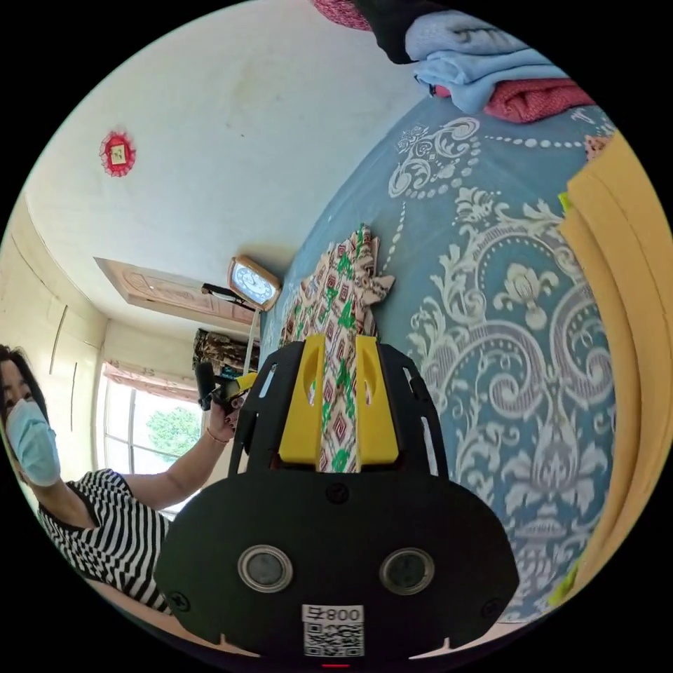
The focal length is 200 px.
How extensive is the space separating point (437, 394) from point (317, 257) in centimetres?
65.8

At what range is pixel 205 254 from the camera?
1.061 metres

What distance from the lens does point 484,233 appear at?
0.167m

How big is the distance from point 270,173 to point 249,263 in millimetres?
576

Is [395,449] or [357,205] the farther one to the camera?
[357,205]

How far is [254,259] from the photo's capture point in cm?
112.7

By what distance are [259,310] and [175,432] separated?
331.6cm

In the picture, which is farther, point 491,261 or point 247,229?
point 247,229

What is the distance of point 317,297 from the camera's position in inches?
23.66

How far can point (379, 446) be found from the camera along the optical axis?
0.205 feet

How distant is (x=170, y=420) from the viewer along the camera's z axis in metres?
2.655

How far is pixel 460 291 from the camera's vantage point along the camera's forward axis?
7.58 inches

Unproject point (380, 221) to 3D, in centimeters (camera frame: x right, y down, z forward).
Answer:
(8.9, -26.2, 37.6)

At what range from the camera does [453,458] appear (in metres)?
0.155

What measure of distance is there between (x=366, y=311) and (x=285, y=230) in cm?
84.6

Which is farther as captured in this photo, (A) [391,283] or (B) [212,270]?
(B) [212,270]

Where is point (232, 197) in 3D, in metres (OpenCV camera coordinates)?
(-0.501, -0.678, 0.690)

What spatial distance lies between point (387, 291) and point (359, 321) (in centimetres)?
7.0

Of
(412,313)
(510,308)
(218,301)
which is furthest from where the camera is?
(218,301)

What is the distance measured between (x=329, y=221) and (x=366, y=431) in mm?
785

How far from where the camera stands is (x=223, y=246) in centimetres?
99.9

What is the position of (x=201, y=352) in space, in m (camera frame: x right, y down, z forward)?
(-1.963, 0.150, 2.389)

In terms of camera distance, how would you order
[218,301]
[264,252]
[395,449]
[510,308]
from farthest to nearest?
[218,301] → [264,252] → [510,308] → [395,449]
